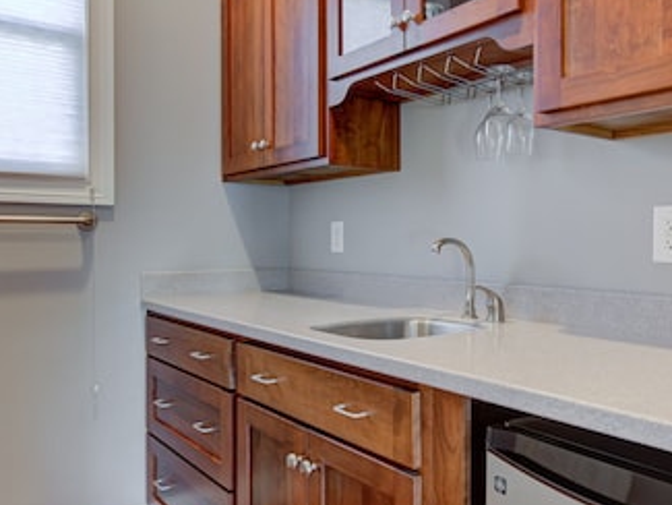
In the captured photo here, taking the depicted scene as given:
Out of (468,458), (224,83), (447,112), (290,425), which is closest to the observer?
(468,458)

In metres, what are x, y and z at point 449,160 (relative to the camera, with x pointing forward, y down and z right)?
(1.90, -0.29, 0.36)

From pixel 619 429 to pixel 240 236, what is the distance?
2.01 m

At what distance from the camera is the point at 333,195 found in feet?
7.96

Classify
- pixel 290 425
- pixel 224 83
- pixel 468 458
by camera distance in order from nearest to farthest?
pixel 468 458
pixel 290 425
pixel 224 83

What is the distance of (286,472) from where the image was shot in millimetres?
1475

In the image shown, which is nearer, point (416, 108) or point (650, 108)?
point (650, 108)

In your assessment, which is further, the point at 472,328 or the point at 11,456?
the point at 11,456

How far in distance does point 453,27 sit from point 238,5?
123 cm

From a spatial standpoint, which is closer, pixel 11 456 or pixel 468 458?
pixel 468 458

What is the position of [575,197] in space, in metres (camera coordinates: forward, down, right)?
(1.52, -0.14, 0.61)

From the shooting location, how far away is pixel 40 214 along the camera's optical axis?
216cm

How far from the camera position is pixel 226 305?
6.87 ft

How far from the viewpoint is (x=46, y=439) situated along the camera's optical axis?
2196mm

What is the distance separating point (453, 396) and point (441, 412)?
44 mm

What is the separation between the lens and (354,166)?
2006mm

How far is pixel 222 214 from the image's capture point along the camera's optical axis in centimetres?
256

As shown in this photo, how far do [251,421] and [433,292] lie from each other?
2.27 feet

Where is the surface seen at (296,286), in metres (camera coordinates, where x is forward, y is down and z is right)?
(2.67, 0.15, -0.16)

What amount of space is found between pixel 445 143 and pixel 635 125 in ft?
2.19

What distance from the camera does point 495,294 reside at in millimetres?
1645

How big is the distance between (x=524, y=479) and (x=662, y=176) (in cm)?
81

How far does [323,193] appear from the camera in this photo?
249 cm
